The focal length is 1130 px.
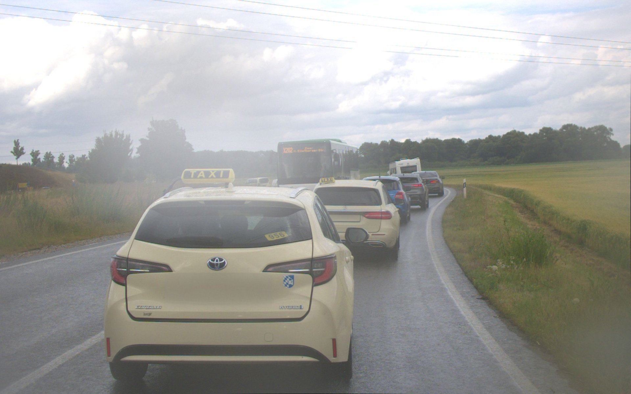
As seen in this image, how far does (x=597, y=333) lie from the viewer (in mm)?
9569

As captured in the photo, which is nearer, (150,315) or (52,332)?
(150,315)

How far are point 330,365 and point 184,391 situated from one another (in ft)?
3.29

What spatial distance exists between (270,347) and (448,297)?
24.6 feet

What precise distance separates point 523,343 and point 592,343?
1.04m

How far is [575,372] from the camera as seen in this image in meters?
8.62

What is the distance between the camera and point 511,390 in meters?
8.00

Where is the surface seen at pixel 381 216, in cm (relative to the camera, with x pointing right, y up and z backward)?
(118, -41, -1963)

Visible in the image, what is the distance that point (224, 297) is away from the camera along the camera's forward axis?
7155 mm

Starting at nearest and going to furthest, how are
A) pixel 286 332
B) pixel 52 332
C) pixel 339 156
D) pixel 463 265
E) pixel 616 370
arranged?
1. pixel 286 332
2. pixel 616 370
3. pixel 52 332
4. pixel 463 265
5. pixel 339 156

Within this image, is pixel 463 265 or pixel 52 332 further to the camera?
pixel 463 265

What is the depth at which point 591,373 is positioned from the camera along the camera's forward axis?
27.4 ft

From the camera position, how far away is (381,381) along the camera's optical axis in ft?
27.2

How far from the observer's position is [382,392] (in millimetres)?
7961

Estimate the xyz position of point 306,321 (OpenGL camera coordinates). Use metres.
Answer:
(-0.04, -0.81, -7.15)

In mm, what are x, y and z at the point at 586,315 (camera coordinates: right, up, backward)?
(2360, -1055, -9731)

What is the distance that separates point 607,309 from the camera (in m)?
11.1

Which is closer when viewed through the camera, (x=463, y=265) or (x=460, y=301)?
(x=460, y=301)

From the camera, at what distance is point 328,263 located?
7286 mm

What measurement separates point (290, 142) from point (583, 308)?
132ft

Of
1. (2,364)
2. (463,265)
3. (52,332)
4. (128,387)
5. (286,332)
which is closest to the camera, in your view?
(286,332)

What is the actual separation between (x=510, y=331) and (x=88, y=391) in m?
4.99

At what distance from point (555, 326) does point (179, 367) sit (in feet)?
14.9
